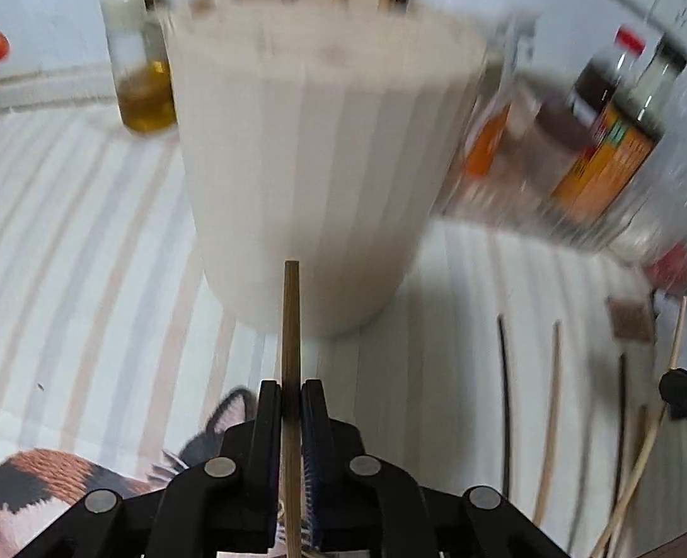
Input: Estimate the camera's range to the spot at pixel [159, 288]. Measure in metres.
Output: 0.278 metres
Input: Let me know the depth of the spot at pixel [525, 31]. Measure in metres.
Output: 0.305 metres
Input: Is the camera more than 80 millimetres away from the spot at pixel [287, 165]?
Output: yes
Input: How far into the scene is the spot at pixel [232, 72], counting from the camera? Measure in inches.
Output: 4.5 inches
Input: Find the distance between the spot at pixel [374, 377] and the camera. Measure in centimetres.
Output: 27.1 centimetres
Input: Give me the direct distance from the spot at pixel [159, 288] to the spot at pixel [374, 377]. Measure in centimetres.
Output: 17.8 centimetres
